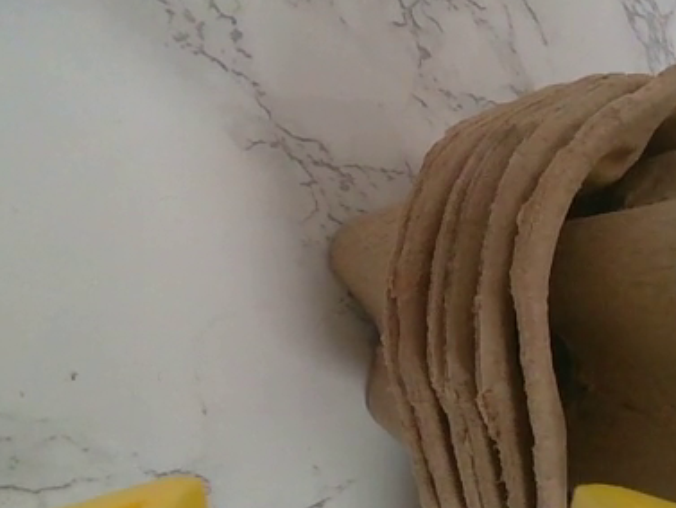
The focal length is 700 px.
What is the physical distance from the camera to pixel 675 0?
0.299 metres

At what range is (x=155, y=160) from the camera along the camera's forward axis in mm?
144

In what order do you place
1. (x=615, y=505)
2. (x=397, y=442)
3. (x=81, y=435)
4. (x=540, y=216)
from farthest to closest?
(x=397, y=442) > (x=81, y=435) > (x=540, y=216) > (x=615, y=505)

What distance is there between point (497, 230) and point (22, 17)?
0.290 feet

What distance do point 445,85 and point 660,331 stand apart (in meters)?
0.119

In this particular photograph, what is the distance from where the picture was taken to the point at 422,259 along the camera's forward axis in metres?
0.131

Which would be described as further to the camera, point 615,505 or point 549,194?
point 549,194

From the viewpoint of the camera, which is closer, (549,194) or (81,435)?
(549,194)

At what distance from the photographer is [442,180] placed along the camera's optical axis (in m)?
0.132

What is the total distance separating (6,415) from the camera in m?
0.128

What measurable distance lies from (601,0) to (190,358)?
0.661 ft

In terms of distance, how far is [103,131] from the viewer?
0.447 ft

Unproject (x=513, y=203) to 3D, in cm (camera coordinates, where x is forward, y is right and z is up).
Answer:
(11.6, 2.9, 0.8)

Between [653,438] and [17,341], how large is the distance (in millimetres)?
110

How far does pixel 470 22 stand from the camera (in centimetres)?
20.7

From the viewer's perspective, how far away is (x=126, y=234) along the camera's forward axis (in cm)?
14.1

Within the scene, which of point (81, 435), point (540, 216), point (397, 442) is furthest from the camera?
point (397, 442)

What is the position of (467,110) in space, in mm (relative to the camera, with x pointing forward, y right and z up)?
(209, 39, 42)

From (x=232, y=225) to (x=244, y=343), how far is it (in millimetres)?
27

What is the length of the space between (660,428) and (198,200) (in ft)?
0.328

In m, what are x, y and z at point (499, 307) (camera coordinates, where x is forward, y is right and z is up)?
(0.116, 0.027, -0.009)

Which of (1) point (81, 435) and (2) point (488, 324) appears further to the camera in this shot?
(1) point (81, 435)

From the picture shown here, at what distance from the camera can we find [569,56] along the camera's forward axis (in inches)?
9.65
